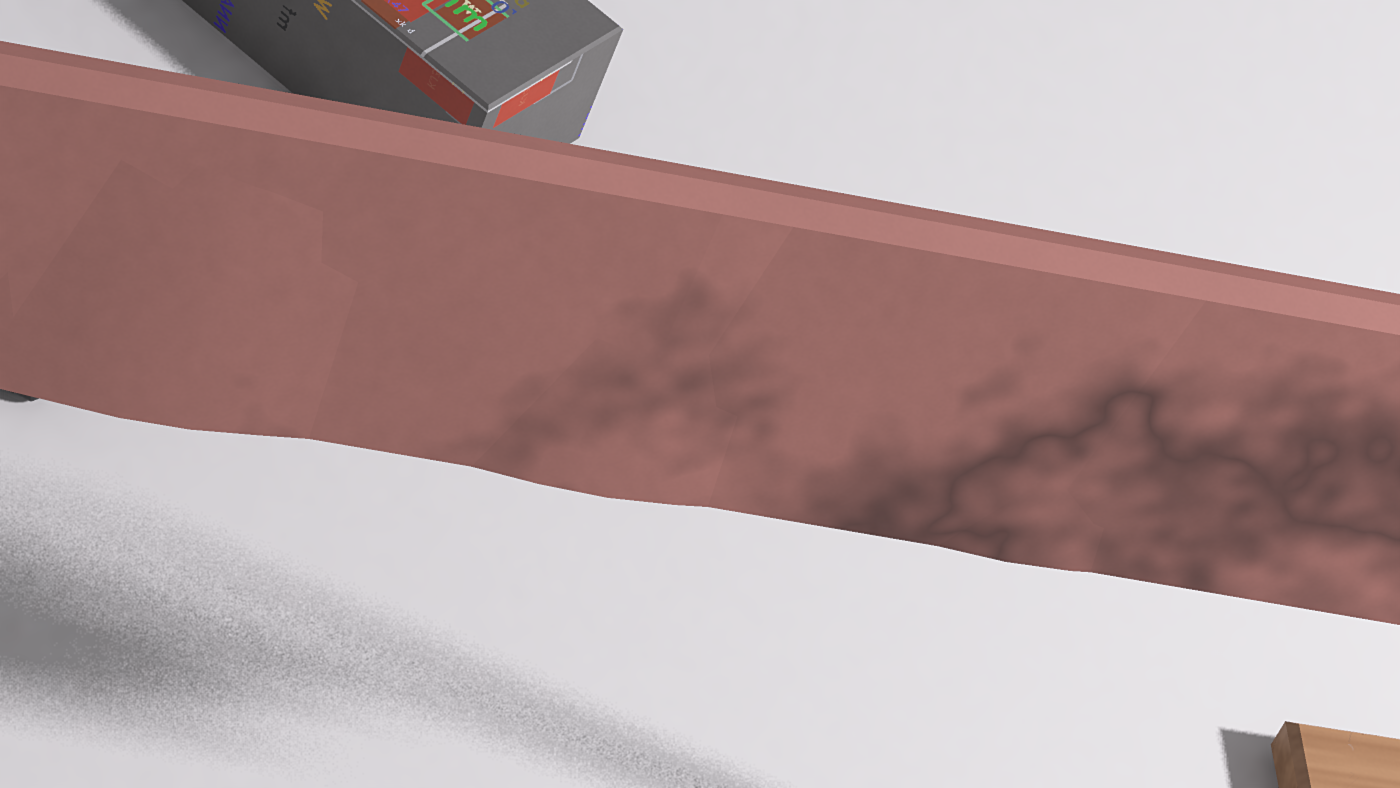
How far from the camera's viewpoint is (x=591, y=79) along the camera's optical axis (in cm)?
110.7

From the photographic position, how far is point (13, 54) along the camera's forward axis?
786 mm

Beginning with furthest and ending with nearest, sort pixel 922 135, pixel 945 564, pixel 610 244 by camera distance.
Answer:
pixel 922 135 → pixel 945 564 → pixel 610 244

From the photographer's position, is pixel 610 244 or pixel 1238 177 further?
pixel 1238 177

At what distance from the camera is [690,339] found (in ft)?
2.733

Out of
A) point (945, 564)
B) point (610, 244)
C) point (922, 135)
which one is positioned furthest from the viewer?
point (922, 135)

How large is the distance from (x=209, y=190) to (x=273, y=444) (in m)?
0.236

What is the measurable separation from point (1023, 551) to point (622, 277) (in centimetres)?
9.8

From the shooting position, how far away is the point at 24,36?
109.4 cm

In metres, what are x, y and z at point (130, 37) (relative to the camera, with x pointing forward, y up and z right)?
(1.104, 0.078, -0.125)

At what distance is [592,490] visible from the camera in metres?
0.855

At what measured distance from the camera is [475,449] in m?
0.849

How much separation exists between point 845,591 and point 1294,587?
7.28 inches

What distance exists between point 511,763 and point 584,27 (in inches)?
7.27

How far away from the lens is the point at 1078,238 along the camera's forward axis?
0.837 metres

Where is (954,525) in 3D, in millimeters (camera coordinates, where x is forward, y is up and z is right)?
(870, -23, 44)

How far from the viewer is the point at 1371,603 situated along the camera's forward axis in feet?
2.923

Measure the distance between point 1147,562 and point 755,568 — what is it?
0.608 ft

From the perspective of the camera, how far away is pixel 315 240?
811 millimetres

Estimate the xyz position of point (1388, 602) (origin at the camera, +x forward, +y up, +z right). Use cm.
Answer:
(89.1, -3.7, 12.2)

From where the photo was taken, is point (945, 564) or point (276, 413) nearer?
point (276, 413)

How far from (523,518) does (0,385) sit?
0.227 meters

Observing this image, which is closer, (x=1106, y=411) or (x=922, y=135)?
(x=1106, y=411)
